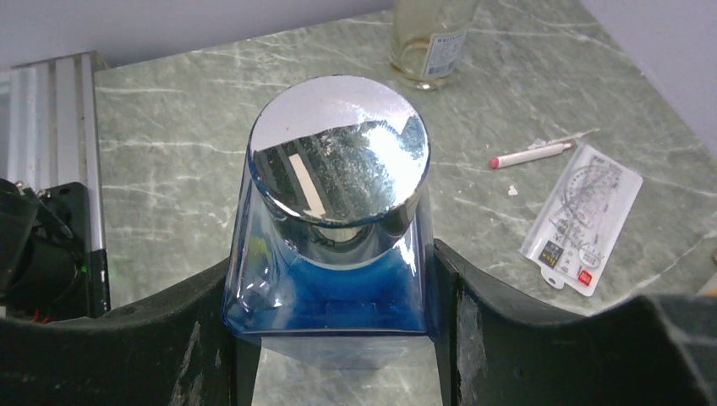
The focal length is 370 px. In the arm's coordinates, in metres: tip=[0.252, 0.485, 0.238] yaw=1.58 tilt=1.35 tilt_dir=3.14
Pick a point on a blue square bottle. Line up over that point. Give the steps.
Blue square bottle: pixel (334, 211)
Going straight down, the gripper lands at: (351, 247)
Offset right in the picture: about -0.005 m
Offset up in the picture: about -0.021 m (measured parallel to the ground, though from here the point appears above the landing spot)
Picture right, in the arm's axes = (cos(yaw), sin(yaw)) = (cos(1.58), sin(1.58)) = (-0.009, 1.000)
Picture up, in the arm's axes = (-sin(yaw), cos(yaw)) = (-1.000, -0.009)
Move = offset right * picture right + offset up * picture up = -0.005 * (-0.009, 1.000) + (-0.021) * (-1.000, -0.009) = (0.021, -0.005) m
New position = tip + move = (0.252, 0.485) + (0.021, -0.005) = (0.273, 0.480) m
Distance to move = sqrt(0.021^2 + (-0.005)^2) = 0.022 m
Lined up before the move (within 0.02 m)? 0.022 >= 0.02, so no
